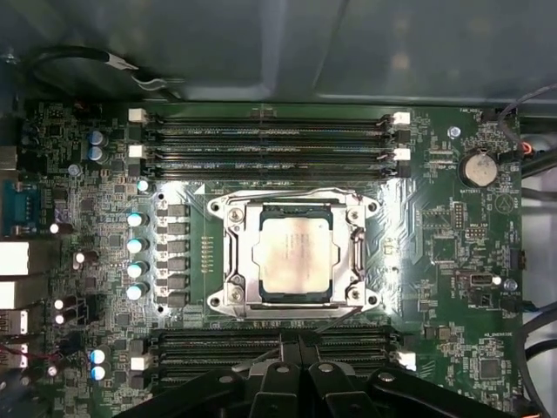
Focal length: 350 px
Measure how far the cpu cover at pixel (293, 208) and the green motherboard at pixel (435, 288) are from each other. Give it in millimetres. Answer in a sentence.
Measured in 3D, the distance from the cpu cover at pixel (293, 208) to the green motherboard at pixel (435, 288) is 100 millimeters.
Camera distance of the green motherboard at pixel (435, 288) (millimetres)? Answer in a sentence.
From where the picture was taken, the green motherboard at pixel (435, 288) is about 210 millimeters away.
Estimate the depth separation of the point at (217, 287) relative to the point at (38, 83). Give it in millimetres. Answer in a sentence.
Taking the point at (38, 83) as the reference, the point at (217, 287) is farther away by 41 millimeters.
distance the point at (437, 146) and the point at (217, 287)
Give it in millimetres. Answer in a sentence.
In the real scene, the point at (437, 146) and the point at (217, 287) are separated by 159 millimeters, point to point.
